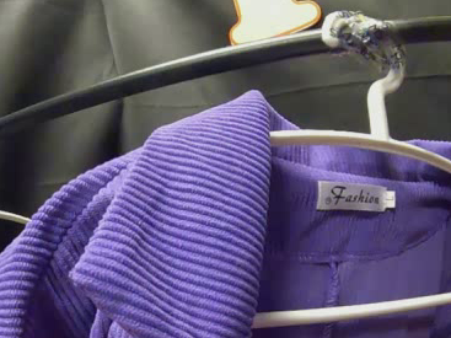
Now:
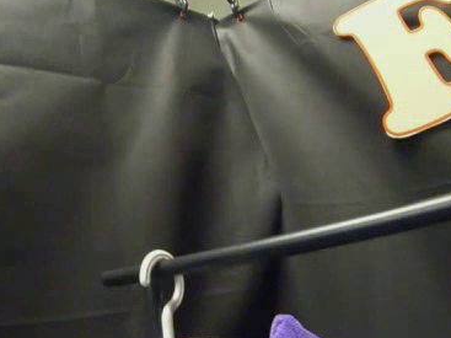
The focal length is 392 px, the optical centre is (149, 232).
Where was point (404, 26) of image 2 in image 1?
out of view
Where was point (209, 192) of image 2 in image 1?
[46, 94]
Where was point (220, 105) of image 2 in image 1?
[77, 16]
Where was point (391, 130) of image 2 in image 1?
[235, 43]
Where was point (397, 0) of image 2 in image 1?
out of view
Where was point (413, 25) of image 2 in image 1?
out of view
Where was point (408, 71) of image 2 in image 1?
out of view
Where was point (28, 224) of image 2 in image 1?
out of view
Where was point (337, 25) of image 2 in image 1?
out of view
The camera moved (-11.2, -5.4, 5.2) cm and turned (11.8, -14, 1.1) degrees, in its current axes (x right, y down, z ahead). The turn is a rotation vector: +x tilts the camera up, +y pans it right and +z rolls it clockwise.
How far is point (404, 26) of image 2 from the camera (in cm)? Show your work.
Match in image 1: out of view, so can't triangulate
Depth ≈ 48.7 cm
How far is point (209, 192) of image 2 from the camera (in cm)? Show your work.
Match in image 1: (46, 94)
Lens distortion: too large to triangulate
Depth ≈ 59.8 cm
